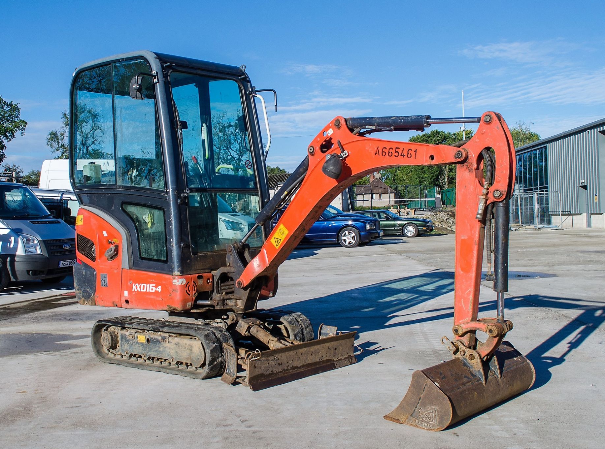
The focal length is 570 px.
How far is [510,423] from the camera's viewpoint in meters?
4.47

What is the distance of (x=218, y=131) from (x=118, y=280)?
1.95 m

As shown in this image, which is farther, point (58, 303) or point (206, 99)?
point (58, 303)

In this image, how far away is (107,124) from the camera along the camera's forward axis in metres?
6.30

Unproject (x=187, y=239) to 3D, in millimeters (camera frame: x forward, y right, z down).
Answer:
(5746, -1161, 147)

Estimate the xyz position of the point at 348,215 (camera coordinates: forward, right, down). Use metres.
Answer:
(22.77, 1.85, -0.36)

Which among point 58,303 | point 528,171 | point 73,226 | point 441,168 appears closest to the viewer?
point 58,303

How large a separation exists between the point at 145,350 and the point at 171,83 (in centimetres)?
283

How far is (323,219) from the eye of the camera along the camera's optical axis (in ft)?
72.3

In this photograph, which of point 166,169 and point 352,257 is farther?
point 352,257

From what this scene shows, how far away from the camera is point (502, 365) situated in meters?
4.88

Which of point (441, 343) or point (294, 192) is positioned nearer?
point (294, 192)

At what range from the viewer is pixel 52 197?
20134mm

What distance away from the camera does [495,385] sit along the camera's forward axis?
4701 mm

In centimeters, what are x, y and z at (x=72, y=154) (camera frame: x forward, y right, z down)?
(671, -271, -83)

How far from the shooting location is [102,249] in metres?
6.30

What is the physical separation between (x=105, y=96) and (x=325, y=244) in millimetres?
17485

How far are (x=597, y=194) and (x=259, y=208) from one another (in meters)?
29.7

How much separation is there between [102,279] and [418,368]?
3.57 metres

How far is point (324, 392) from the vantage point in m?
5.32

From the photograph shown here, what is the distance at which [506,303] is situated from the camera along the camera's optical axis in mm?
9449

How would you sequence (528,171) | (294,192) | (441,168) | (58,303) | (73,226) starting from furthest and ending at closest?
(441,168)
(528,171)
(73,226)
(58,303)
(294,192)

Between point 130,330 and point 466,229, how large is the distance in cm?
380
